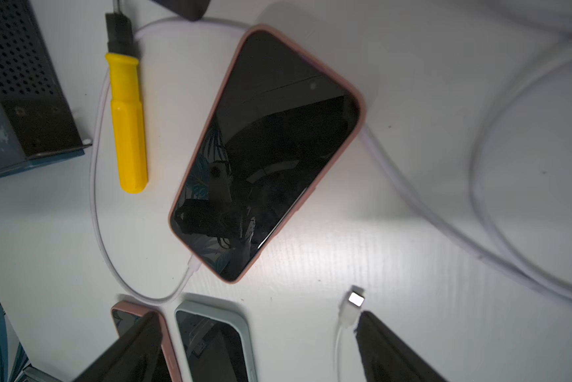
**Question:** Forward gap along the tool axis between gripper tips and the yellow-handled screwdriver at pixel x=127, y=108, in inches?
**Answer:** 4.0 inches

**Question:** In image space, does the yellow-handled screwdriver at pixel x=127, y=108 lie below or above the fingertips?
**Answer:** above

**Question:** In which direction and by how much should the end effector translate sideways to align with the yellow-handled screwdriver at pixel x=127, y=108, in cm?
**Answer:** left: 9.4 centimetres

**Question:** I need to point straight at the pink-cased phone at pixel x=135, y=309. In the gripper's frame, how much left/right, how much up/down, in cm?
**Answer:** left: 13.5 centimetres, down: 12.4 centimetres

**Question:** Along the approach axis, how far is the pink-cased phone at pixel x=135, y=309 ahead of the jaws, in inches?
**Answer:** 4.0 inches

